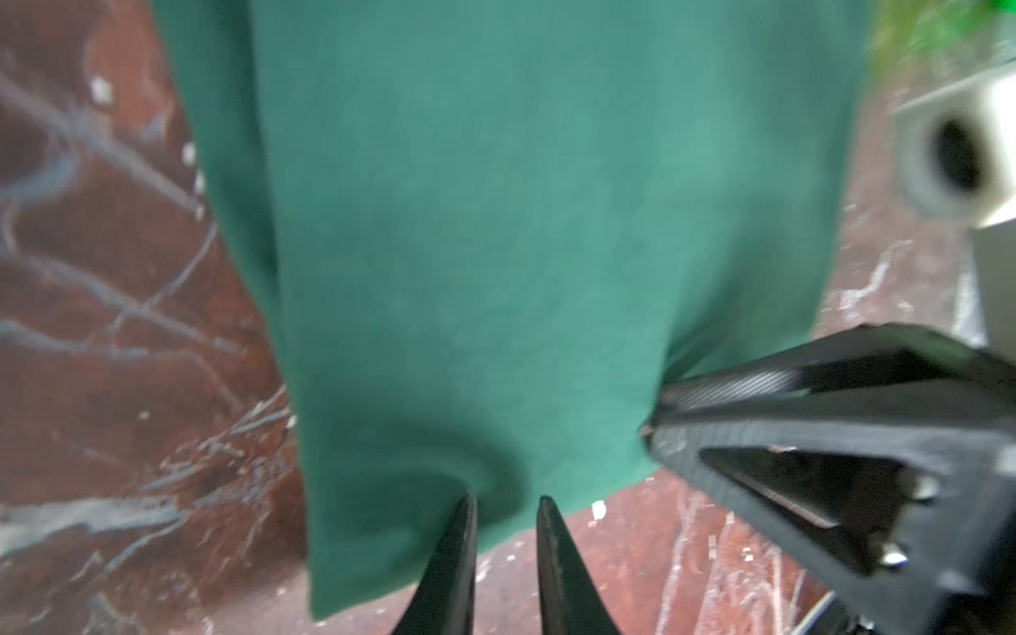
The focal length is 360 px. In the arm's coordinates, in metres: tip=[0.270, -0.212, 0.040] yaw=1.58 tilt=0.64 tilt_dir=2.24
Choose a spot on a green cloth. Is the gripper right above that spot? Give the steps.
Green cloth: at (524, 197)
Going straight down, the gripper lands at: (481, 498)
Gap right in the picture ≈ 0.006 m
Gap up in the picture ≈ 0.079 m
Picture right, in the arm's axes = (cos(yaw), sin(yaw)) = (cos(1.58), sin(1.58)) = (-0.009, 1.000)
Picture up, in the arm's axes = (-sin(yaw), cos(yaw)) = (-1.000, -0.009)
Move = gap right × picture right + gap up × picture up = 0.006 × (-0.009, 1.000) + 0.079 × (-1.000, -0.009) = (-0.079, 0.005) m
Target = tip + move = (0.270, -0.212) + (-0.079, 0.005) = (0.191, -0.207) m
Length of the move = √((-0.079)² + 0.005²) = 0.079 m
Lined up (within 0.02 m)? 0.079 ≥ 0.02, so no
